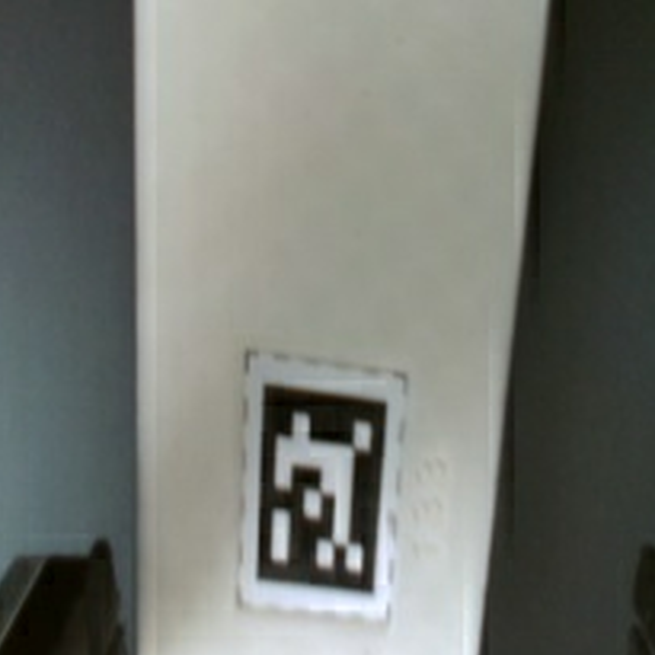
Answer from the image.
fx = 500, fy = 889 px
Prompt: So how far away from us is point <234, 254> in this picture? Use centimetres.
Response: 7.7 centimeters

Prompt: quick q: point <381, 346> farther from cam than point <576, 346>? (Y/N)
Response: N

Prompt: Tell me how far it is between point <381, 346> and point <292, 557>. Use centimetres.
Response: 2.5 centimeters

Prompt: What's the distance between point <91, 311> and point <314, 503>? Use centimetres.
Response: 5.7 centimeters

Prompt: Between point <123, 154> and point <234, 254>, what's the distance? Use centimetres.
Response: 4.0 centimeters

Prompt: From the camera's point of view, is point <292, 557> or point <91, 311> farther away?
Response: point <91, 311>

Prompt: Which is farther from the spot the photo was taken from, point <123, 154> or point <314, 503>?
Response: point <123, 154>

